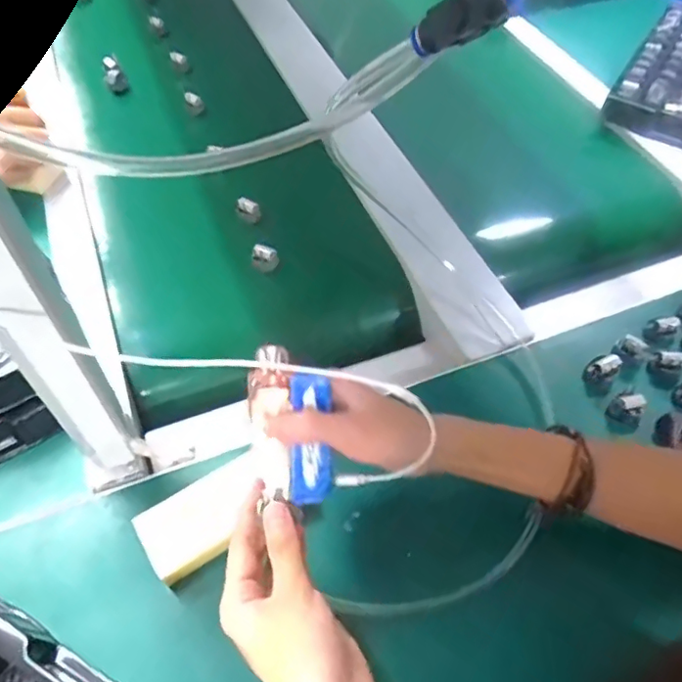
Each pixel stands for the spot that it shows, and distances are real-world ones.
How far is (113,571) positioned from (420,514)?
0.236m

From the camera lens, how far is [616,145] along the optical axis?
0.774 m

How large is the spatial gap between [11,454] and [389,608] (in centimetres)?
32.3

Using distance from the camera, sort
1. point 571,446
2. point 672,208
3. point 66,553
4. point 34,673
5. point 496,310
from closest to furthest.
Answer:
1. point 34,673
2. point 571,446
3. point 66,553
4. point 496,310
5. point 672,208

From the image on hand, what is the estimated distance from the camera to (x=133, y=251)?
603 mm

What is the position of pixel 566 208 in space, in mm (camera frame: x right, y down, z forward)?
(320, -188, 809)

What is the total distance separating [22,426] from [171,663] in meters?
0.219

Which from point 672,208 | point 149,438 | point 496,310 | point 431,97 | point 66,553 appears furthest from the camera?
point 431,97

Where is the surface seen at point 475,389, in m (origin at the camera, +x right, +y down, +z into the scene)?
(0.124, 0.045, 0.526)

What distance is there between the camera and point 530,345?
0.535 meters

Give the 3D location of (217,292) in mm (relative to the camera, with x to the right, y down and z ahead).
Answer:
(-131, -52, 607)

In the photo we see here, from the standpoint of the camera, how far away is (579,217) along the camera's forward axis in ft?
2.634

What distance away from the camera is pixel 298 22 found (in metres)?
0.908

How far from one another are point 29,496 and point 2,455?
0.146ft

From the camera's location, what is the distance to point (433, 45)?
24.2 cm

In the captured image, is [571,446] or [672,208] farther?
[672,208]

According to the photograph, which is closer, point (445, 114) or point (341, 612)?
point (341, 612)

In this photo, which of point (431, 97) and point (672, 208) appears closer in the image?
point (672, 208)

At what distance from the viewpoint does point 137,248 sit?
60.3cm

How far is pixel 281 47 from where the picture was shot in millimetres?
888

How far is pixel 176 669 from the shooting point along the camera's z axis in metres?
0.399

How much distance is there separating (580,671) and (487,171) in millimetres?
664

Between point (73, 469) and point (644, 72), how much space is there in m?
0.876
